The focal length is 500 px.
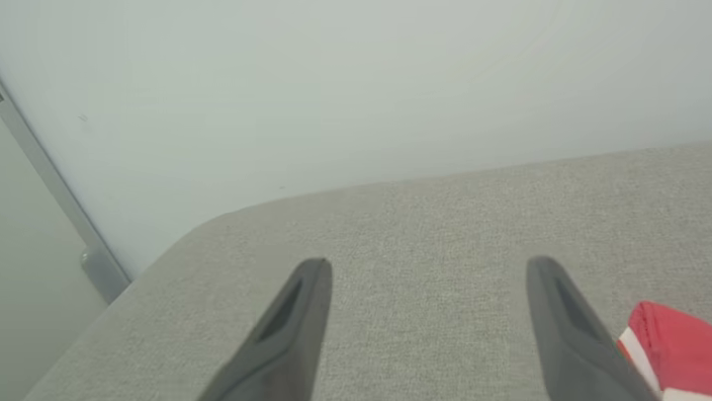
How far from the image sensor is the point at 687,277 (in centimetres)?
24.7

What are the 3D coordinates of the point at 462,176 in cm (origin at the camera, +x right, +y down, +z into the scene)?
(10.2, -2.3, 46.3)

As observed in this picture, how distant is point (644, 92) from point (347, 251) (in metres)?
0.400

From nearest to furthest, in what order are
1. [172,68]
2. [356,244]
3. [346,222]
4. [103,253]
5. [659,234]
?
[659,234]
[356,244]
[346,222]
[172,68]
[103,253]

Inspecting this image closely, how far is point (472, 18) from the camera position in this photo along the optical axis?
0.550 metres

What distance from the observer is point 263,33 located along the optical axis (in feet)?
2.086

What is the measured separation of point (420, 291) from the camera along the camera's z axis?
12.37 inches

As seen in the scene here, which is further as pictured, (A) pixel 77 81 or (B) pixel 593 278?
(A) pixel 77 81

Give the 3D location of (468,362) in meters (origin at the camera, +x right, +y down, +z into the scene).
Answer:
(0.059, 0.085, 0.249)

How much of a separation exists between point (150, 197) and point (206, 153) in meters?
0.146

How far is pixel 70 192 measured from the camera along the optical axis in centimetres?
86.5

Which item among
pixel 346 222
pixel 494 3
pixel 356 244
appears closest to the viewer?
pixel 356 244

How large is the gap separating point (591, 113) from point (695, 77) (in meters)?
0.119

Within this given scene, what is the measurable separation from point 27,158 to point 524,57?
71.7cm

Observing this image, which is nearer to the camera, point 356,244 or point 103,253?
point 356,244

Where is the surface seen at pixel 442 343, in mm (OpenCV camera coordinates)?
(48, 79, 267)

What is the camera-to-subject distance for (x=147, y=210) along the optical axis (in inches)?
33.45

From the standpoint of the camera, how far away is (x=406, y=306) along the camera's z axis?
0.998ft

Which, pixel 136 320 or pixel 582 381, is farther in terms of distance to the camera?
pixel 136 320

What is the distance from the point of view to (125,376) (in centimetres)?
35.0

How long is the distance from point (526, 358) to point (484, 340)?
27 millimetres

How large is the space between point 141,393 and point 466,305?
210 mm

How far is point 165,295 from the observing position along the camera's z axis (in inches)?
17.06
